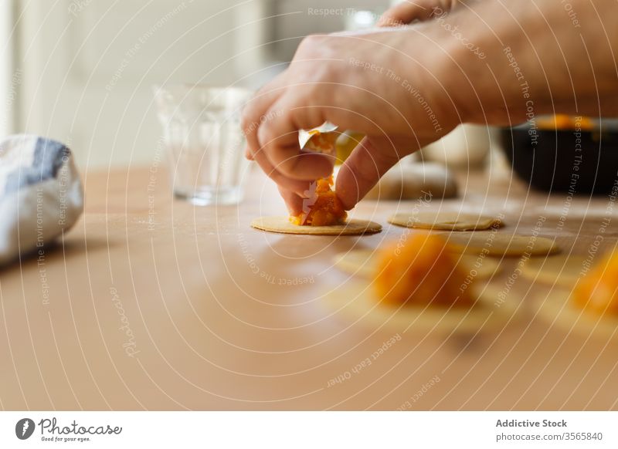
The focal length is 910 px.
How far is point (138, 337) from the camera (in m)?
0.398
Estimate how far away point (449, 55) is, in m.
0.483
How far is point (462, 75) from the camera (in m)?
0.490
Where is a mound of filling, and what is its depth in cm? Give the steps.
Location: (422, 274)
Opposite edges: (378, 264), (470, 285)
Apparent size = sqrt((470 - 378)^2 + (285 - 264)^2) = 94 px
Physical size: about 4.5 cm
Depth = focal length * physical size / apparent size = 910 * 4.5 / 94 = 43.6 cm
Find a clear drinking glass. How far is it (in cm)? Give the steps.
Location: (204, 141)
Opposite edges: (193, 86), (216, 203)
Apparent size = sqrt((216 - 193)^2 + (203 - 86)^2) = 119 px
Physical size: about 9.6 cm
Depth = focal length * physical size / apparent size = 910 * 9.6 / 119 = 73.4 cm
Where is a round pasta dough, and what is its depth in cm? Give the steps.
Location: (416, 315)
Opposite edges: (325, 303), (509, 319)
Apparent size = sqrt((509 - 325)^2 + (319 - 303)^2) = 185 px
Physical size: about 8.4 cm
Depth = focal length * physical size / apparent size = 910 * 8.4 / 185 = 41.3 cm
